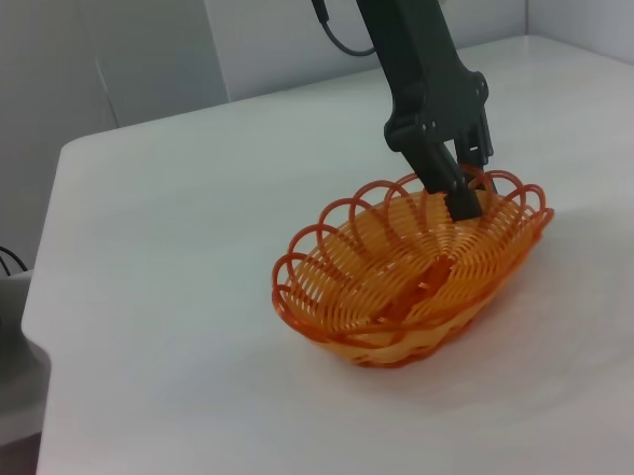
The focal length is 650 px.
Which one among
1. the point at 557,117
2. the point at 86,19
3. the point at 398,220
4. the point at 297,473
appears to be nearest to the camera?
the point at 297,473

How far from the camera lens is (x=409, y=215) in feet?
1.294

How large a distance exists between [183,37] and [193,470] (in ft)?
3.098

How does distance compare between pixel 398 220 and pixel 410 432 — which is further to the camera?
pixel 398 220

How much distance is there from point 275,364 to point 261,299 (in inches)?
2.56

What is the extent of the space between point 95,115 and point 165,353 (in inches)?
35.30

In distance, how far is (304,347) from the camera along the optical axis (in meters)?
0.355

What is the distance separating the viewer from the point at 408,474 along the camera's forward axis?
0.270m

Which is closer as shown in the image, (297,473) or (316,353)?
(297,473)

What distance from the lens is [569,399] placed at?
0.290 meters

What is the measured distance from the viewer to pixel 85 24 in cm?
108.3

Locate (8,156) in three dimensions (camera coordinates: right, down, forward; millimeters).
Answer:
(-546, -143, 1173)

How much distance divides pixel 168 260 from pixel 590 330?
282mm

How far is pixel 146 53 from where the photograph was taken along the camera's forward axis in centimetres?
111.8

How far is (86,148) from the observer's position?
732mm

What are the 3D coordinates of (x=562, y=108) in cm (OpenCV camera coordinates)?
(22.4, -11.8, 60.1)

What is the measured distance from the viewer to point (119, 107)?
1164mm

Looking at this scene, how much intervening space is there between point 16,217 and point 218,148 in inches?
28.66

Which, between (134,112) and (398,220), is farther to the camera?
(134,112)

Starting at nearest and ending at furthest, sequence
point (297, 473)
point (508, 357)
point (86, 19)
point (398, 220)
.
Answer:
point (297, 473), point (508, 357), point (398, 220), point (86, 19)

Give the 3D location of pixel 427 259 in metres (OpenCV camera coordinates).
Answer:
(0.064, 0.013, 0.380)

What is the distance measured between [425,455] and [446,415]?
0.025 metres

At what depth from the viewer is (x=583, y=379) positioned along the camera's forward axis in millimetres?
300
